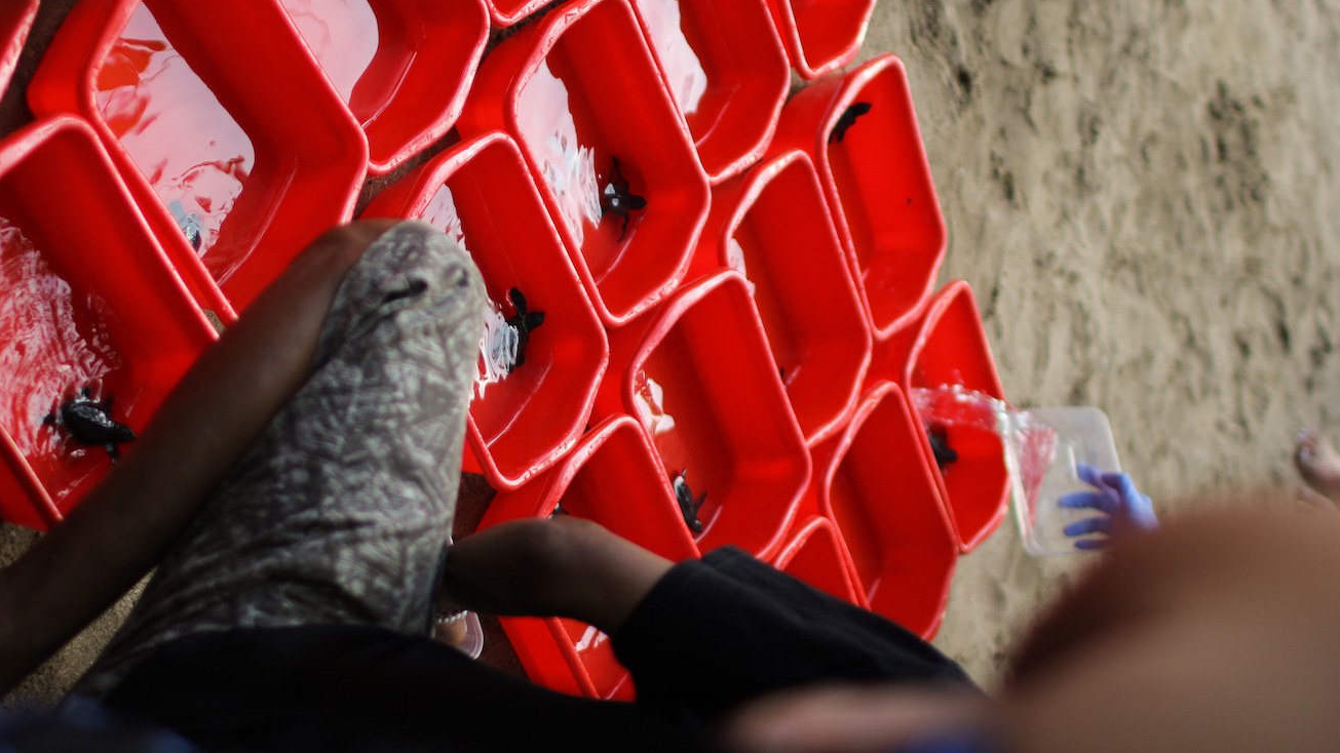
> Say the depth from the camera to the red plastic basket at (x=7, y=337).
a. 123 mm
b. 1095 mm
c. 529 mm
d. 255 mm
b
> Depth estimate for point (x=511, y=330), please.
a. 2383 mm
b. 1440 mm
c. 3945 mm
b
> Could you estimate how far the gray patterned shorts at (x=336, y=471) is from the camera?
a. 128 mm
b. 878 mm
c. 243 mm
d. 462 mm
b
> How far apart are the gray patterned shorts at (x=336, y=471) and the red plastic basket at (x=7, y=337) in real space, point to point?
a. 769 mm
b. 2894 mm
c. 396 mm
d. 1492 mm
c
